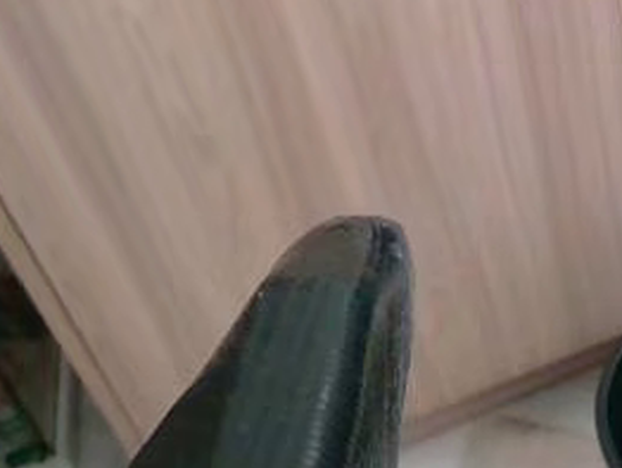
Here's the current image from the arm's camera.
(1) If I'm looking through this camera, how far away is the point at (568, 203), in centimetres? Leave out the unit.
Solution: 93.9
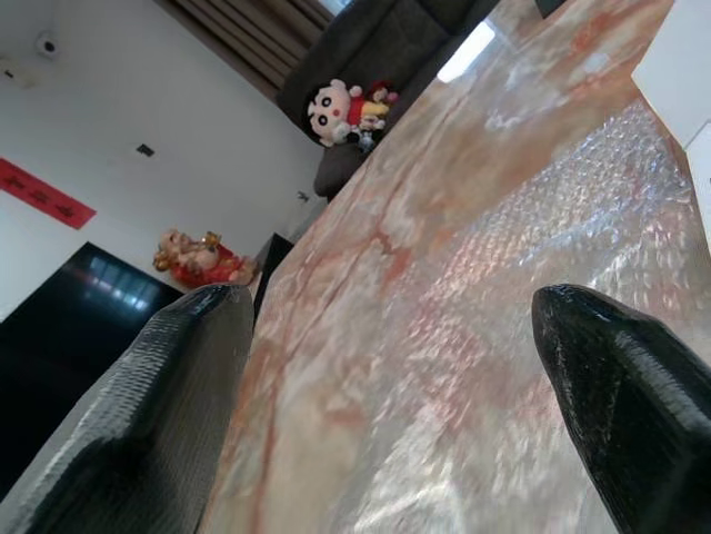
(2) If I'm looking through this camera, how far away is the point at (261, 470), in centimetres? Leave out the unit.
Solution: 46.7
